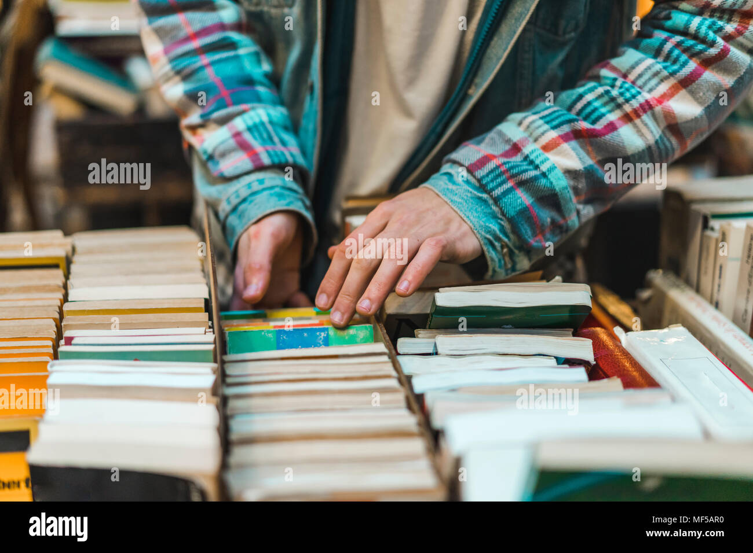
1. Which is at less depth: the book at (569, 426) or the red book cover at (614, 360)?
The book
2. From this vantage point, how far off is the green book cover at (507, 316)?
26.7 inches
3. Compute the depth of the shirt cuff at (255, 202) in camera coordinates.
31.8 inches
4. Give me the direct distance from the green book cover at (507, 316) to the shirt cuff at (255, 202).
10.2 inches
